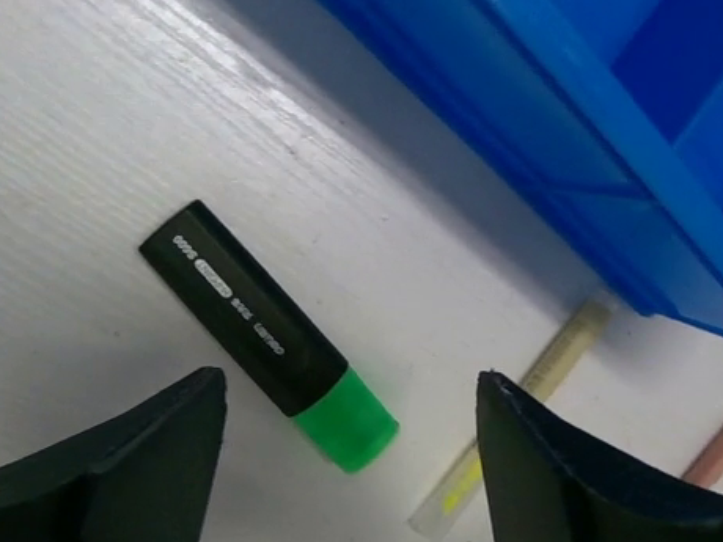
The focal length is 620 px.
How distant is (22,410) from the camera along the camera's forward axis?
0.189m

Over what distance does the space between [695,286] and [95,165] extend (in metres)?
0.185

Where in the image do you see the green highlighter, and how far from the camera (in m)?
(264, 336), 0.193 m

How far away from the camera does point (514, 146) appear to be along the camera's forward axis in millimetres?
191

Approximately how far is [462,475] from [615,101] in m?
0.156

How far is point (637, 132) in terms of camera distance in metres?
0.137

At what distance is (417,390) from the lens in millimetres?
230

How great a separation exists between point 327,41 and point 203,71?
0.040 m

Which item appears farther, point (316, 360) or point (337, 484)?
point (337, 484)

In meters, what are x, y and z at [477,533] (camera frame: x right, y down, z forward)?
(0.049, 0.110, 0.251)

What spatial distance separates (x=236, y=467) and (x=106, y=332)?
0.065 m

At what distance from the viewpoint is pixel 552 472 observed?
83mm

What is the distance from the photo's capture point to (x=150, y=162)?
18.8 cm

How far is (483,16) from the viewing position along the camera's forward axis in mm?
133

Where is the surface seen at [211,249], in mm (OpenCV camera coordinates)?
(-45, -6, 186)

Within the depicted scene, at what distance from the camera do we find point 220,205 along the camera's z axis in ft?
0.643

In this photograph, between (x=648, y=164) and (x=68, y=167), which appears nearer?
(x=648, y=164)

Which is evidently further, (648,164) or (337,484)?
(337,484)
